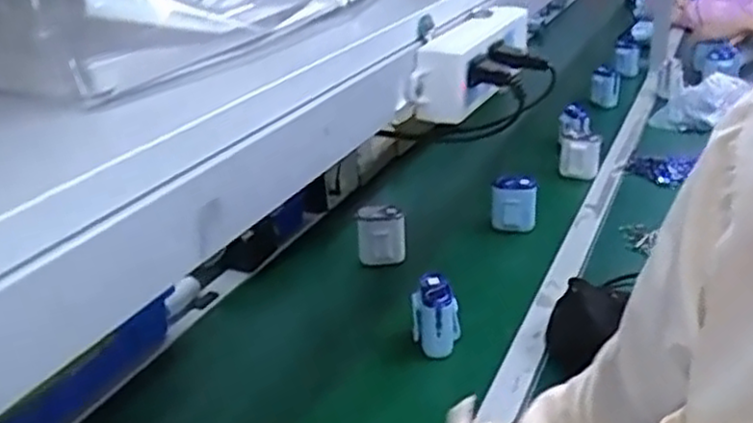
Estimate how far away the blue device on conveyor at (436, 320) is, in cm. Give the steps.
Opposite edges: (433, 272), (437, 358)
Physical span ≈ 10.7 cm
Span in the image = √((437 - 433)² + (358 - 272)²) = 86 px
Focal length ≈ 730 px
Distance = focal length · physical span / span in the image = 730 · 10.7 / 86 = 90.8 cm
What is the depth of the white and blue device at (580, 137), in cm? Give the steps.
Opposite edges: (579, 106), (577, 179)
Physical span ≈ 14.1 cm
Span in the image = √((579 - 577)² + (179 - 106)²) = 73 px
Distance = focal length · physical span / span in the image = 730 · 14.1 / 73 = 141.0 cm
